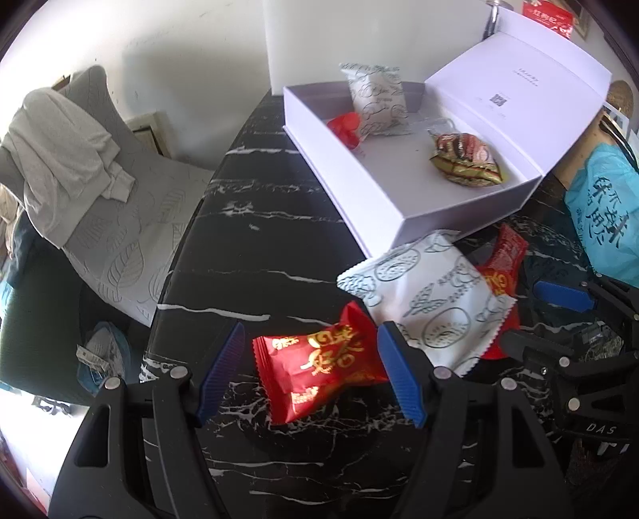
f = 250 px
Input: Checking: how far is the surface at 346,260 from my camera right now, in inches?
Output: 7.1 in, roughly.
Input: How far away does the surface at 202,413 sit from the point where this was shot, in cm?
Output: 6.0 cm.
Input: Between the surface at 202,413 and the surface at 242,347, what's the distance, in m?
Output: The distance is about 0.050 m.
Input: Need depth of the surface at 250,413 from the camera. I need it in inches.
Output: The surface at 250,413 sits about 4.9 in away.
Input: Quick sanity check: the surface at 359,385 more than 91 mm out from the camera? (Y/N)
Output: Y
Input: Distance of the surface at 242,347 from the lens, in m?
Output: I'd estimate 0.110 m.
